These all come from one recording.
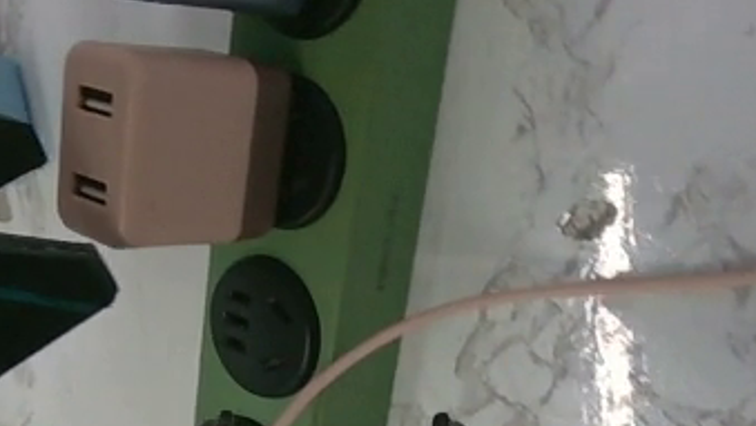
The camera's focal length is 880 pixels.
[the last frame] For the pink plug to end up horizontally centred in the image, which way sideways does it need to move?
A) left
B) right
B)
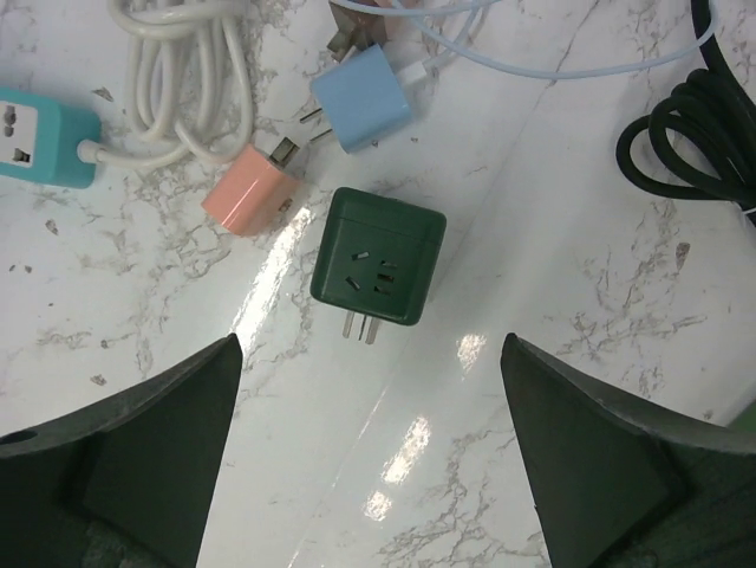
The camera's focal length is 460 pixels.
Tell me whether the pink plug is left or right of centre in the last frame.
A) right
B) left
B)
